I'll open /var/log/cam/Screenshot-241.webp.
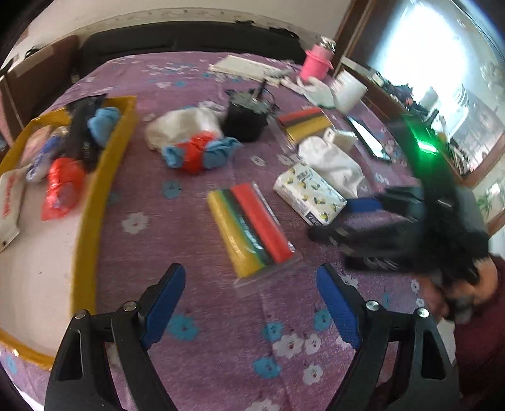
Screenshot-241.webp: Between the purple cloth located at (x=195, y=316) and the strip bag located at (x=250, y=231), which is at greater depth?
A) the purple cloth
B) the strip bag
B) the strip bag
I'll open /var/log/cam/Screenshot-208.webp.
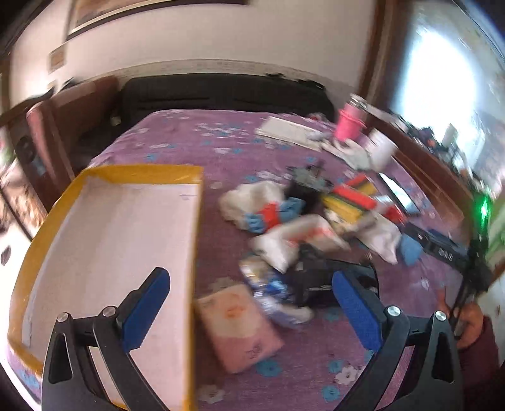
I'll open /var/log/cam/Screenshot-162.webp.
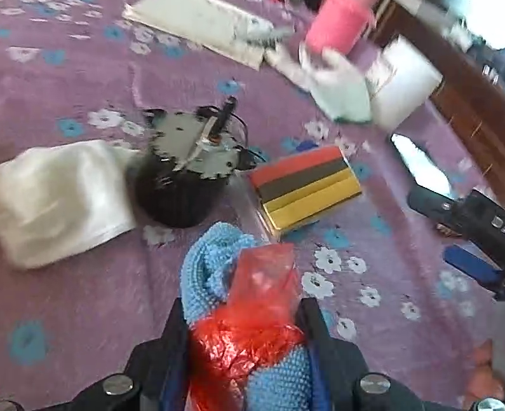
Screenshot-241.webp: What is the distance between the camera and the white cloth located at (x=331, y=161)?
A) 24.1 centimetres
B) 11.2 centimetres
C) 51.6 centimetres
A) 24.1 centimetres
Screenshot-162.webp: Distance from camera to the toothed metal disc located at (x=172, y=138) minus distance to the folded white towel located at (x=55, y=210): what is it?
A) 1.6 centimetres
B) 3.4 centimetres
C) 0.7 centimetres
B) 3.4 centimetres
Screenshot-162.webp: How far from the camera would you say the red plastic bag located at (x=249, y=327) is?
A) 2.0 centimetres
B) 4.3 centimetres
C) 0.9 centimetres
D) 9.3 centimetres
D) 9.3 centimetres
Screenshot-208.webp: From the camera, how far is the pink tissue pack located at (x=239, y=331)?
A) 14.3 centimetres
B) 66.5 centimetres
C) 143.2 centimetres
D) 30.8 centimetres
A) 14.3 centimetres
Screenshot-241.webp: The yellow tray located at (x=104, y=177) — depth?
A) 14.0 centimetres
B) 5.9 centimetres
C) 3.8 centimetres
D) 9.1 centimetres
A) 14.0 centimetres
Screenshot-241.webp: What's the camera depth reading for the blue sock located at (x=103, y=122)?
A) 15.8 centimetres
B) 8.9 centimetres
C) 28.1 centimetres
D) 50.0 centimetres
A) 15.8 centimetres
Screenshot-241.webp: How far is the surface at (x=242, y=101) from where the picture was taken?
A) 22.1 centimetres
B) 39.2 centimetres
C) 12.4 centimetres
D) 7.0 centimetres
A) 22.1 centimetres
